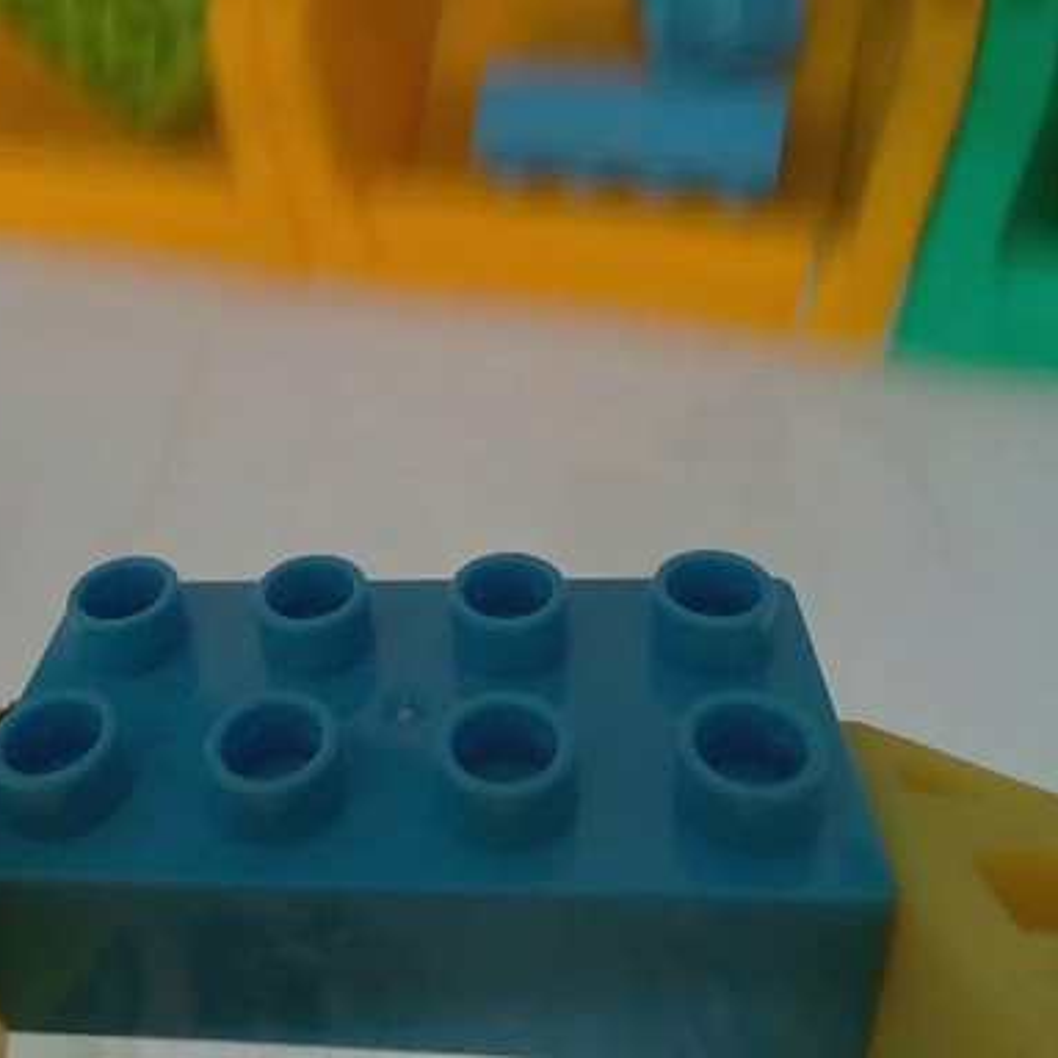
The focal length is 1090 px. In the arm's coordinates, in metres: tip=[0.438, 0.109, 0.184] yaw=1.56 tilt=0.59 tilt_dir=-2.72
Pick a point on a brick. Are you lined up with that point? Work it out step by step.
Brick: pixel (412, 841)
Going straight down, the gripper lands at: (407, 783)
Offset right in the picture ~ 0.006 m
Offset up in the picture ~ 0.002 m
Picture right, in the arm's axes = (cos(yaw), sin(yaw)) = (cos(1.56), sin(1.56)) = (0.011, 1.000)
Picture up, in the arm's axes = (-sin(yaw), cos(yaw)) = (-1.000, 0.011)
Move = offset right * picture right + offset up * picture up = 0.006 * (0.011, 1.000) + 0.002 * (-1.000, 0.011) = (-0.002, 0.006) m
New position = tip + move = (0.438, 0.109) + (-0.002, 0.006) = (0.436, 0.115) m
Distance to move = sqrt((-0.002)**2 + 0.006**2) = 0.006 m
Lined up (within 0.02 m)? 0.006 < 0.02, so yes
